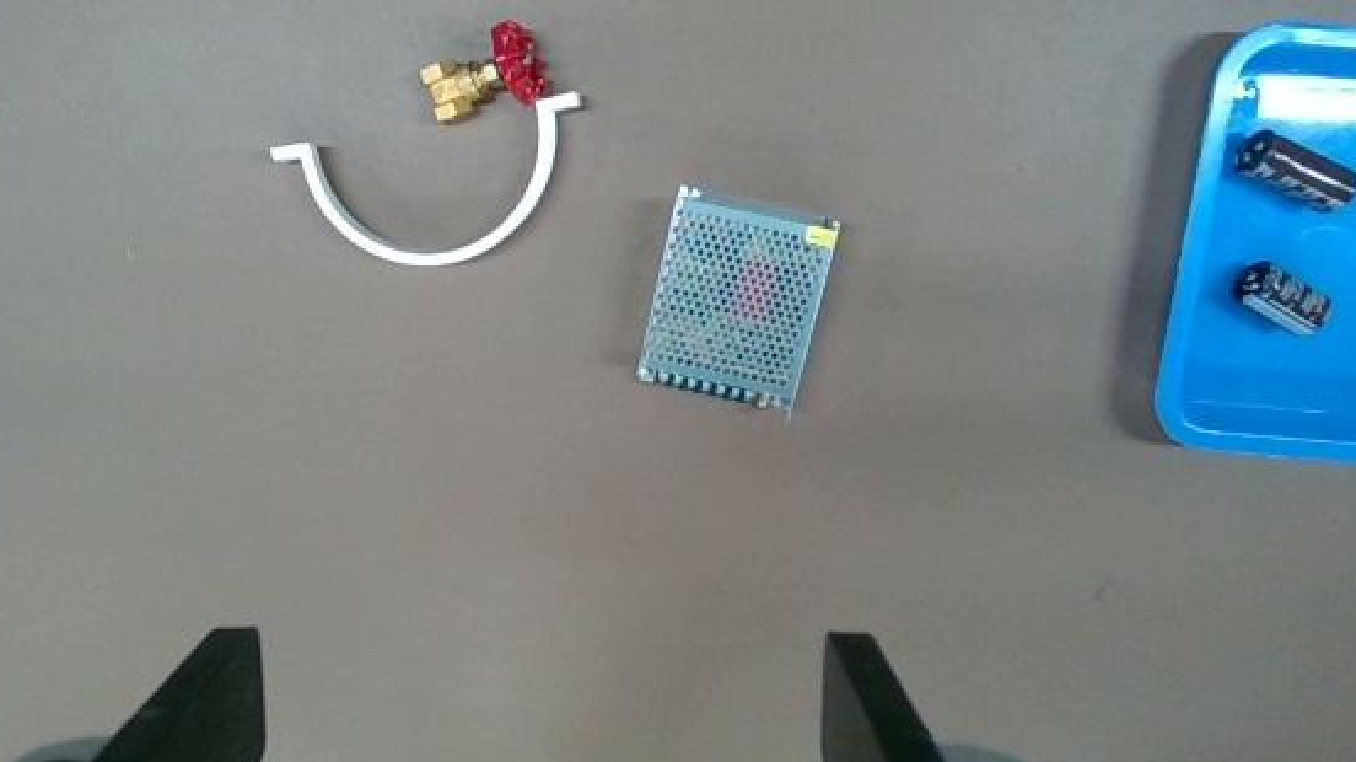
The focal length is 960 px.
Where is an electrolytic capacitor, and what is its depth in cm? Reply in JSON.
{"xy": [1285, 301], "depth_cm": 59.1}
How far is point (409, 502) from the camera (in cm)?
66.4
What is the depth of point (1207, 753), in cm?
67.4
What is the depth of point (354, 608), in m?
0.679
